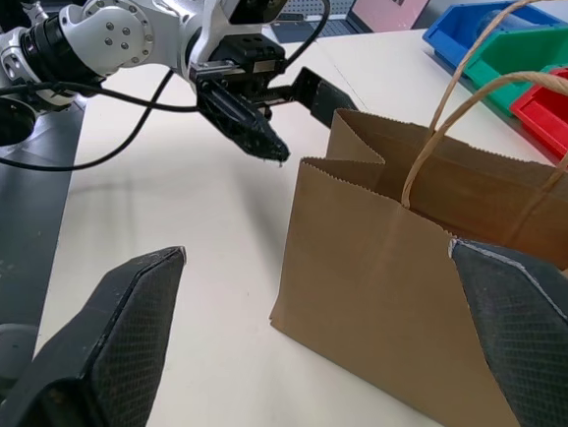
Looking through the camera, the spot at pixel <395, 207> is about 18 cm away.
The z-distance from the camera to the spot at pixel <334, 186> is 19 cm.
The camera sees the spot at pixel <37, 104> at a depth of 32 cm.
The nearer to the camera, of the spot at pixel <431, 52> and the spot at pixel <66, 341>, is the spot at pixel <66, 341>.
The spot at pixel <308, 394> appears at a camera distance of 28 cm.
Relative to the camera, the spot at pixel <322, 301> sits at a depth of 25 cm.
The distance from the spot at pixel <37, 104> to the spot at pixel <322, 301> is 29 cm.
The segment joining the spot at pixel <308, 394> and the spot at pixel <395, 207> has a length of 17 cm.
